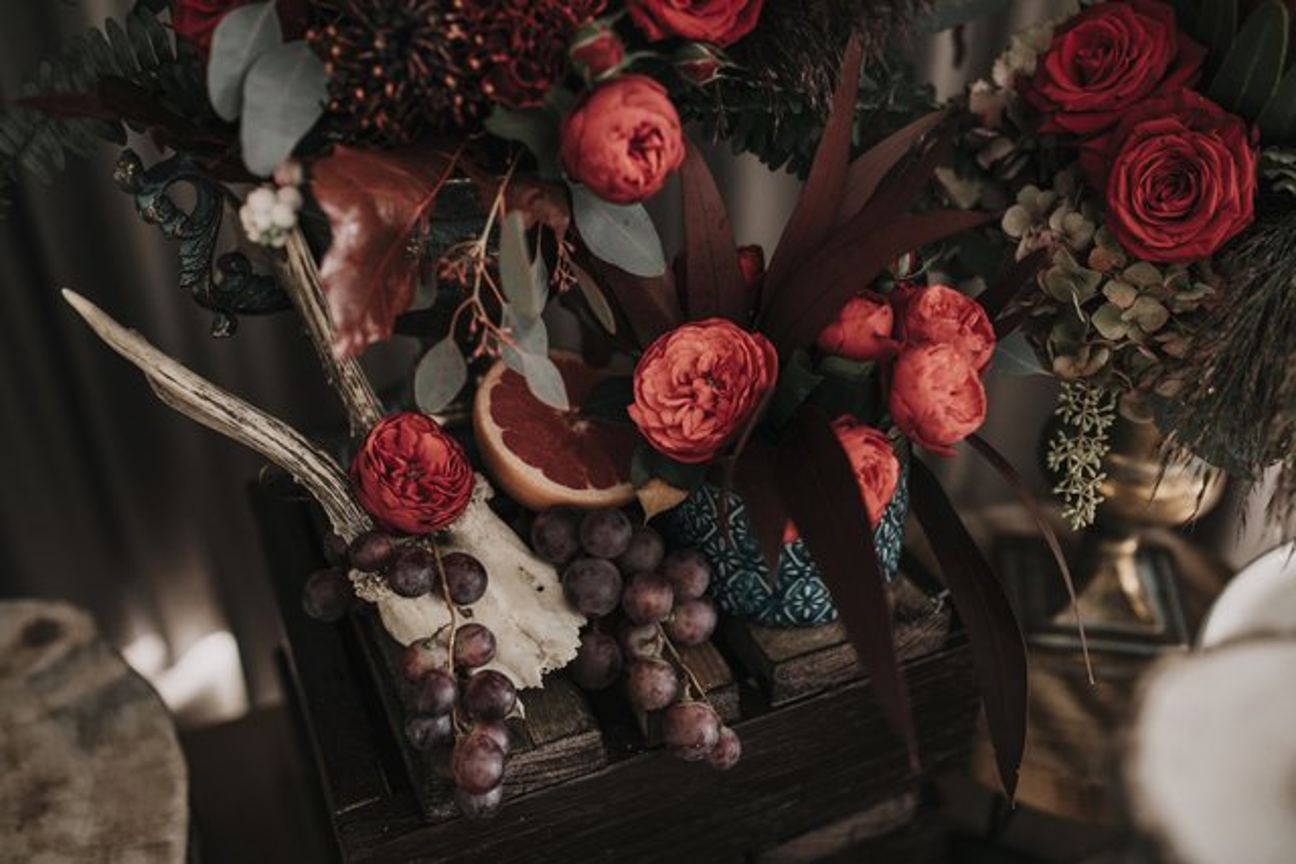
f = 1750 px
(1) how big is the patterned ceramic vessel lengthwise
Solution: Around 11.3 cm
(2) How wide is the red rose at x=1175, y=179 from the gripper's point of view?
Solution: Around 8.1 cm
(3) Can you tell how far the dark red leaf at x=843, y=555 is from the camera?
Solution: Around 75.9 cm
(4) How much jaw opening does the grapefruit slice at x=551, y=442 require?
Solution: Around 9.6 cm
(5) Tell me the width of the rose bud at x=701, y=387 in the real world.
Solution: Around 6.8 cm
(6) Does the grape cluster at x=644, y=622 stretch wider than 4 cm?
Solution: Yes
